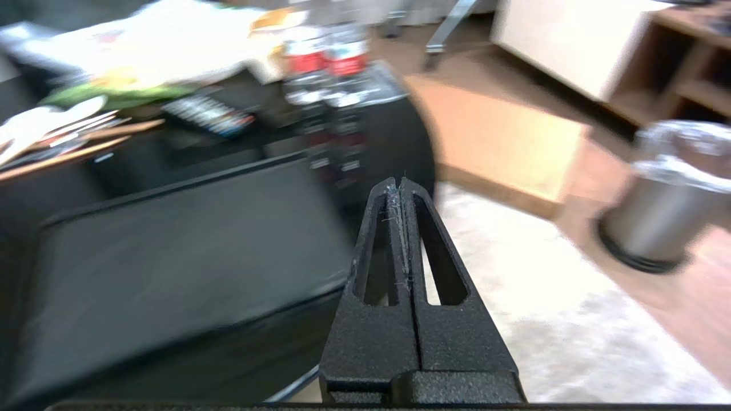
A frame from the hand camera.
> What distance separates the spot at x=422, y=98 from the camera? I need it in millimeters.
About 1445 millimeters from the camera.
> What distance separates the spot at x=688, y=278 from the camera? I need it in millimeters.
964 millimeters, roughly.
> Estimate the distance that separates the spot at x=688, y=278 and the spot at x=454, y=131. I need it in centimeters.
About 75.8 centimeters apart.
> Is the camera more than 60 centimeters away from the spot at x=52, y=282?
no
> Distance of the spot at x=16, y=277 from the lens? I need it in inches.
17.9 inches.
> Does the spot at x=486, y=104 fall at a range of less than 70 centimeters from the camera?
no
